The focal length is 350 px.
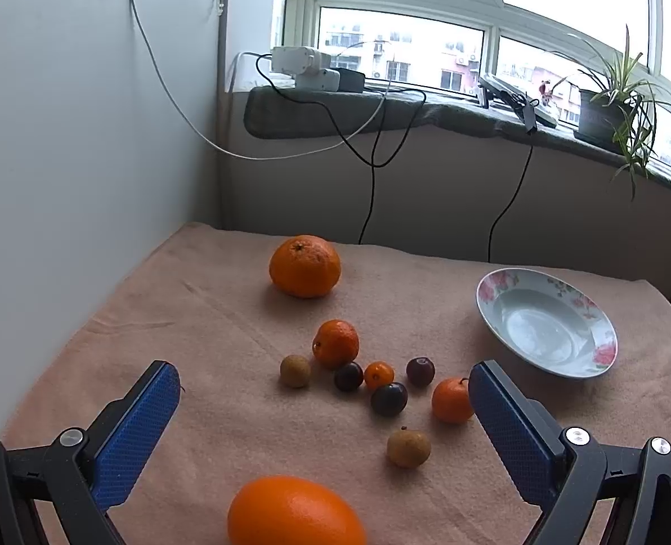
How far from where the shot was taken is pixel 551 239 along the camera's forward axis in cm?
57.6

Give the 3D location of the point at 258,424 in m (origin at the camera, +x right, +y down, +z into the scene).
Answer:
(-0.055, 0.109, 0.227)

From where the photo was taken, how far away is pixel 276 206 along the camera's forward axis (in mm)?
599

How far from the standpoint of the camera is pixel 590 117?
52.7 cm

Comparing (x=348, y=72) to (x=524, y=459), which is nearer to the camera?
(x=524, y=459)

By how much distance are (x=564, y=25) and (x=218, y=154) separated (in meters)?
1.418

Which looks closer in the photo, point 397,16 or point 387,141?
point 387,141

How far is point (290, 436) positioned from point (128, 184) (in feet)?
0.996

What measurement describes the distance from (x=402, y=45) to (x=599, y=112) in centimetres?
85.2

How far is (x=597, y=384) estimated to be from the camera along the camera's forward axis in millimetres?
265

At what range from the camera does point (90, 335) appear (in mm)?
266

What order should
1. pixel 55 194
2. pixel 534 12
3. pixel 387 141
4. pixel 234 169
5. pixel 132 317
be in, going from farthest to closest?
pixel 534 12 → pixel 234 169 → pixel 387 141 → pixel 132 317 → pixel 55 194

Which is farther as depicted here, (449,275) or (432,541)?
(449,275)

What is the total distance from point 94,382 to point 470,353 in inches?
13.38

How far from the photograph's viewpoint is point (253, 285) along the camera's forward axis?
0.373 metres

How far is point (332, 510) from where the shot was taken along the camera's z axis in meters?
0.135

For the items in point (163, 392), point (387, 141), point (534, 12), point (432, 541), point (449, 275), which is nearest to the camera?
point (163, 392)

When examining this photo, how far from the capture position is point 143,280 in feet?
1.148

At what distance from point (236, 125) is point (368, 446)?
52.0cm

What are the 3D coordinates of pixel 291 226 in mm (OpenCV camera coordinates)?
(-78, -82, 613)

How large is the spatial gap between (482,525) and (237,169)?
59.8 centimetres

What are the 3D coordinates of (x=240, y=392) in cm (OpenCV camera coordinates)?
(-7.3, 9.3, 25.0)

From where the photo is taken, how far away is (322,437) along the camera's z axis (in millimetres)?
224
